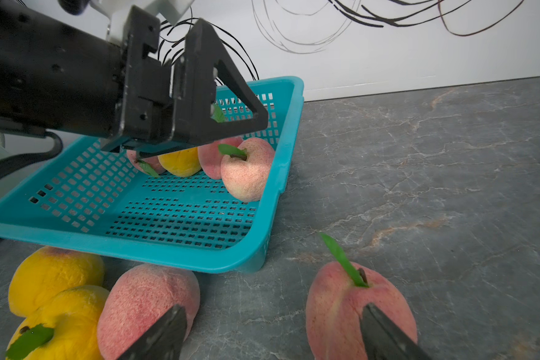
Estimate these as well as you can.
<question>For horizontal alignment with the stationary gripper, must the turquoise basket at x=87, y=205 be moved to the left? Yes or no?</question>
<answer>no</answer>
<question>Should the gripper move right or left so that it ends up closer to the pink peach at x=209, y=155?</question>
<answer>left</answer>
